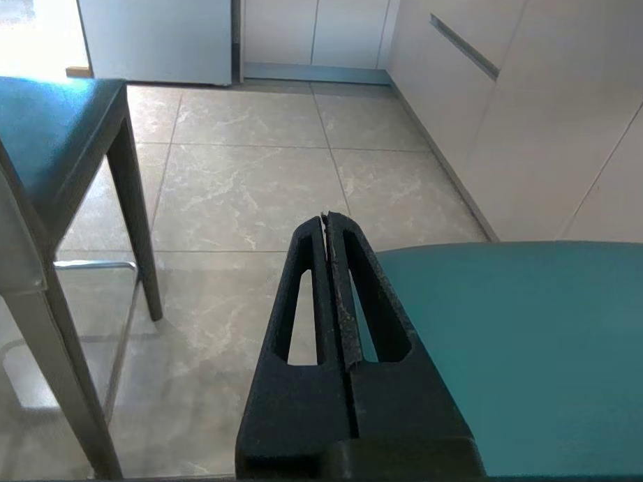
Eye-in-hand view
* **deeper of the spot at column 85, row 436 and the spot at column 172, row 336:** The spot at column 172, row 336
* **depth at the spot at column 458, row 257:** 38.6 centimetres
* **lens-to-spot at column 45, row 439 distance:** 80.6 centimetres
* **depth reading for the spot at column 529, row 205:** 116.1 centimetres
